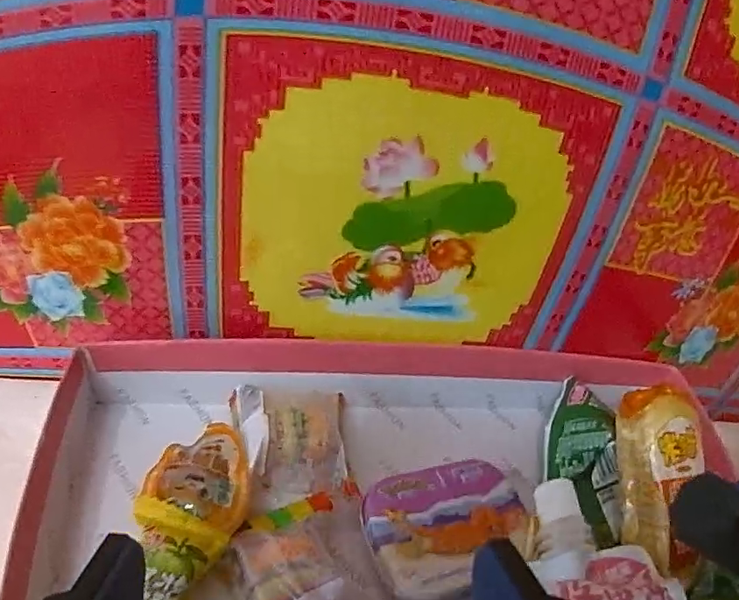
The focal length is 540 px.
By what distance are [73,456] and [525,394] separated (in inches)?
7.67

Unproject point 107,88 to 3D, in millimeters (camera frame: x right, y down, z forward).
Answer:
(-75, -67, 139)

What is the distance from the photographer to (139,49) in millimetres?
134

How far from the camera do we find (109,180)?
0.16 m

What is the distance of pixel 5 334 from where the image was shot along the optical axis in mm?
190

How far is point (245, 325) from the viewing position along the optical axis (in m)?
0.21

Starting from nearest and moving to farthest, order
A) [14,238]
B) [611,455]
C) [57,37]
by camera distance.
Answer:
[57,37]
[14,238]
[611,455]

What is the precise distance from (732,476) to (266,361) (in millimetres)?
213

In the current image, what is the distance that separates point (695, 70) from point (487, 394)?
16.4 centimetres

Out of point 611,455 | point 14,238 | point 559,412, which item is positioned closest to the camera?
point 14,238

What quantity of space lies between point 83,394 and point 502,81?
0.19 m

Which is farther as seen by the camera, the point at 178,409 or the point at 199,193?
the point at 178,409

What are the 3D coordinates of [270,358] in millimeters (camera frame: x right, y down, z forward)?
(-38, 23, 206)

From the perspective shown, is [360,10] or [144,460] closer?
[360,10]

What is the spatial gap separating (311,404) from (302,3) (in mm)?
138

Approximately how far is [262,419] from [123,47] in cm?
13.2

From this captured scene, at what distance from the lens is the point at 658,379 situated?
0.24m

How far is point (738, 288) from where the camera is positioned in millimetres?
217

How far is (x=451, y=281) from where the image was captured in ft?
0.67

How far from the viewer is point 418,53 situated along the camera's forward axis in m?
0.15

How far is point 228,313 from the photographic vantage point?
201 mm

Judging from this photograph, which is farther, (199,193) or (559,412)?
(559,412)

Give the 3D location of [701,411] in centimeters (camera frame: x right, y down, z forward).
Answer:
(16.4, 4.5, 22.2)
